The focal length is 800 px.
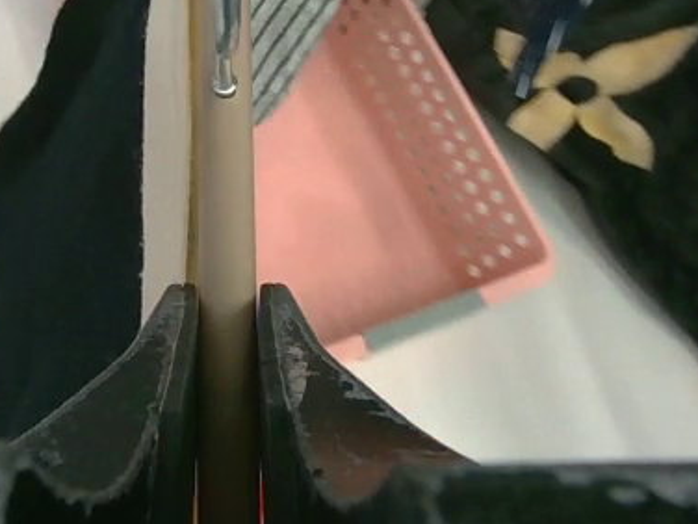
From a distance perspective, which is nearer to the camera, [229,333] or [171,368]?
[171,368]

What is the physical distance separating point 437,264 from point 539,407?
0.109 meters

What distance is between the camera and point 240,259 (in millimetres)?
132

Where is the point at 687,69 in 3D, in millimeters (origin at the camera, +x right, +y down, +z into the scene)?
(205, -119, 515)

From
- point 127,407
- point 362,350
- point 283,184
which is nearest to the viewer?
point 127,407

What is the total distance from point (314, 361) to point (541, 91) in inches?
19.60

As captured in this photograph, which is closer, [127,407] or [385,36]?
[127,407]

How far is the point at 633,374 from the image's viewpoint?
1.902 feet

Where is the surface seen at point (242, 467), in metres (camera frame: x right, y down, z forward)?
(-0.016, 0.030, 0.119)

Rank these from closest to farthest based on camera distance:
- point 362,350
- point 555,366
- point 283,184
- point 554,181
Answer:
point 362,350
point 283,184
point 555,366
point 554,181

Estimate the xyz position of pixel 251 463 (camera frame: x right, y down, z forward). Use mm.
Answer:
(-15, 30, 120)

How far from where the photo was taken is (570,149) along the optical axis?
55.8cm

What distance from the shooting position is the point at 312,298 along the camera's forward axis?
0.490 m

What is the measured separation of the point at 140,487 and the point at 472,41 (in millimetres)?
547

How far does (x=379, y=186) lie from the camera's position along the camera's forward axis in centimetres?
54.7

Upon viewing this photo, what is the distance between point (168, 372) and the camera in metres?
0.099

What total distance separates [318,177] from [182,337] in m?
0.422

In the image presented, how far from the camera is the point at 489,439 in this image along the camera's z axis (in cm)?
51.0

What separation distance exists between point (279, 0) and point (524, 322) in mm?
366

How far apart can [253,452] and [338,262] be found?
0.388 metres

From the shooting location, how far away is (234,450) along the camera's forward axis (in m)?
0.120

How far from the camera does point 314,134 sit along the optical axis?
0.542 meters
